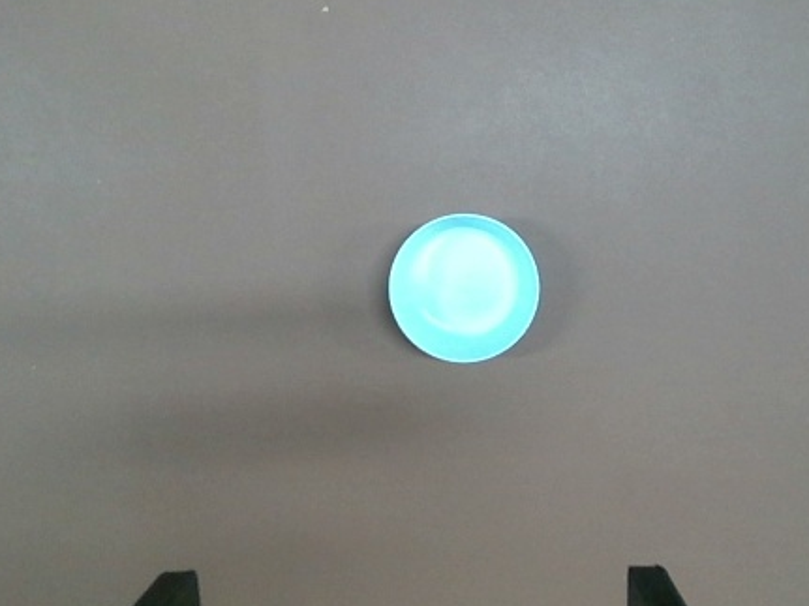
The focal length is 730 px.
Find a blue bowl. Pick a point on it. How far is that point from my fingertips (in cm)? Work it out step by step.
Where the fingertips would meet: pixel (414, 580), depth ~ 16.4 cm
Blue bowl: pixel (462, 287), depth ~ 59.9 cm
Forward = object depth - fingertip depth = 59.9 - 16.4 = 43.5 cm
Right of the fingertips ~ 1.1 cm
Down from the fingertips ~ -8.3 cm
Distance = sqrt(forward**2 + right**2 + down**2) = sqrt(43.5**2 + 1.1**2 + (-8.3)**2) = 44.3 cm
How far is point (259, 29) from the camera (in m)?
0.577
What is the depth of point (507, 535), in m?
0.652
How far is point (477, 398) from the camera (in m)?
0.631
